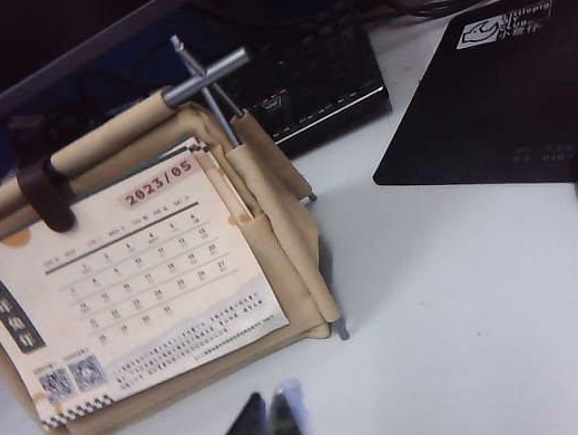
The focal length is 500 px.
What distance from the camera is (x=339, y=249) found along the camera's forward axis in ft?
1.101

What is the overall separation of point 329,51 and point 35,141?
37.7 cm

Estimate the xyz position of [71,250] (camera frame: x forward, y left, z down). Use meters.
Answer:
(0.277, 0.115, 0.017)

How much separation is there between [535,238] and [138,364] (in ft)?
0.754

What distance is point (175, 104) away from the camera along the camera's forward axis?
250mm

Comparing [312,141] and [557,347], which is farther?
[312,141]

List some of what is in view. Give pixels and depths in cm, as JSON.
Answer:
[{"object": "page", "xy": [140, 292], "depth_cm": 28.3}]

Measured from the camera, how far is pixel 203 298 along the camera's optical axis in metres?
0.281

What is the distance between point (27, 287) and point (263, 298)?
0.422 ft

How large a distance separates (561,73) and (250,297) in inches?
9.80

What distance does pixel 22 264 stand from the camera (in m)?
0.282

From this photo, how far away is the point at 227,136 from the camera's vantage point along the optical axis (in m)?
0.261

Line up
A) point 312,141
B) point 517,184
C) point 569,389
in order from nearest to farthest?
point 569,389 → point 517,184 → point 312,141

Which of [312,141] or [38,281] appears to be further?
[312,141]

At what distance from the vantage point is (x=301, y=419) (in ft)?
0.882

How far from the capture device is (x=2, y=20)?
45.5 centimetres

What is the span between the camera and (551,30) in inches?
14.16

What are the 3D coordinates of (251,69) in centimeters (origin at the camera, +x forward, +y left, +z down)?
(48.7, 3.6, -14.2)
